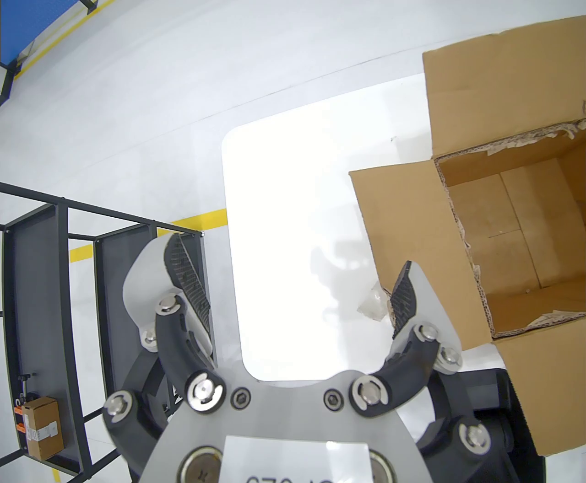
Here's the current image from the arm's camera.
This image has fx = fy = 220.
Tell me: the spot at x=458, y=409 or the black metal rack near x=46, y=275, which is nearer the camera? spot at x=458, y=409
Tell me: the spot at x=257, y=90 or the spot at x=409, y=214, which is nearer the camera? spot at x=409, y=214
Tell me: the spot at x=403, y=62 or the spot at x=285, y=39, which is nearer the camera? spot at x=403, y=62
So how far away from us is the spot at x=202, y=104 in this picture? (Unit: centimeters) 135.2
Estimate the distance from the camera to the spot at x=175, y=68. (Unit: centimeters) 144.7
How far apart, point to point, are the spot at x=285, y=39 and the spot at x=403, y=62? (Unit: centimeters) 70.4
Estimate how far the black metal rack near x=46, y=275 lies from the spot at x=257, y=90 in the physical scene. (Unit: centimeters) 132.8
